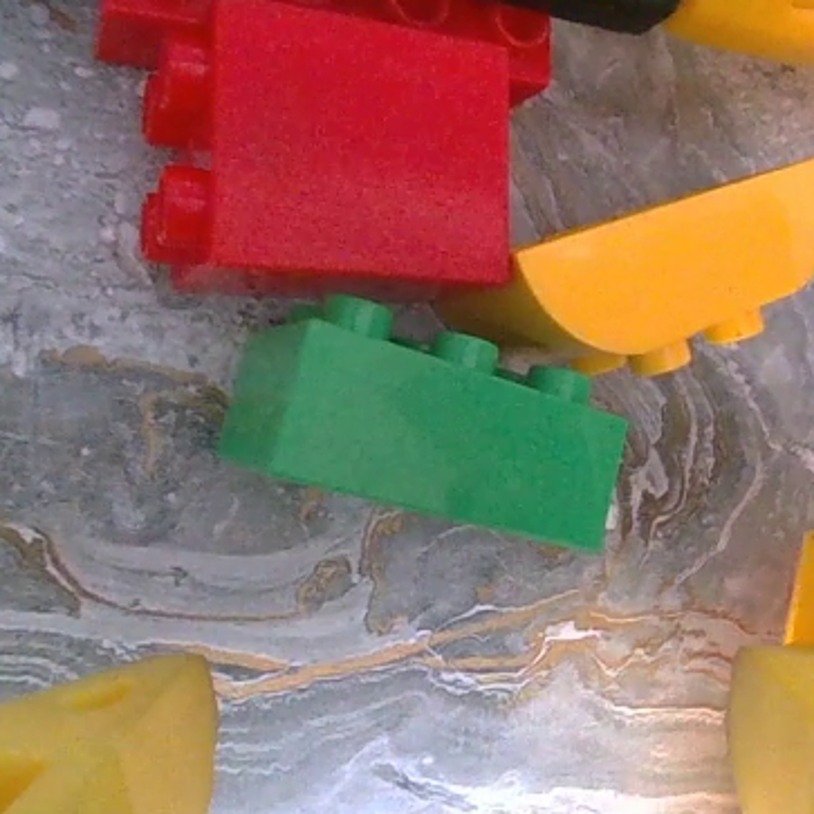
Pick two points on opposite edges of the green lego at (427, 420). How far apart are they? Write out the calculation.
True size ≈ 2.4 cm
Edge pixels: (406, 508), (450, 332)
Apparent size = √((450 − 406)² + (508 − 332)²) = 181 px
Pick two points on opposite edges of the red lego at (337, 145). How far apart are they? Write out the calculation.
True size ≈ 4.7 cm
Edge pixels: (151, 140), (505, 151)
Apparent size = √((505 − 151)² + (151 − 140)²) = 354 px
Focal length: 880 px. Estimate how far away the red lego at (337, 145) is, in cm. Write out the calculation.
Depth = focal length × true size ÷ apparent size = 880 × 4.7 ÷ 354 = 11.7 cm
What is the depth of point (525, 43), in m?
0.13
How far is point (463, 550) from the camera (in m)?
0.15
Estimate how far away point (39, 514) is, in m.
0.12
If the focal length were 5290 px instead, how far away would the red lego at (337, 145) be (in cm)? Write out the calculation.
Depth = focal length × true size ÷ apparent size = 5290 × 4.7 ÷ 354 = 70.2 cm
